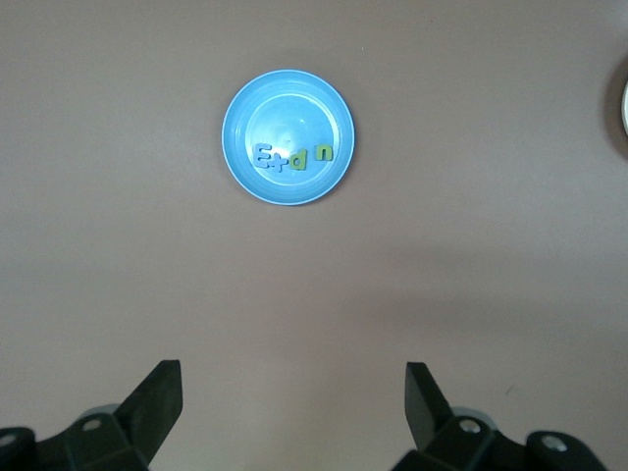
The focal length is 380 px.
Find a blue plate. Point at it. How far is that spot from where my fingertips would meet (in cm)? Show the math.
Where the fingertips would meet: pixel (293, 383), depth ~ 16.4 cm
Blue plate: pixel (288, 134), depth ~ 58.9 cm
Forward = object depth - fingertip depth = 58.9 - 16.4 = 42.5 cm
Right of the fingertips ~ -3.3 cm
Down from the fingertips ~ -22.4 cm
Straight-line distance = sqrt(forward**2 + right**2 + down**2) = sqrt(42.5**2 + (-3.3)**2 + (-22.4)**2) = 48.2 cm
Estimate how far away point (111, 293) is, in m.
0.63
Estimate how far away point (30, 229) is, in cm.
62.0
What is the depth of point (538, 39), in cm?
56.7
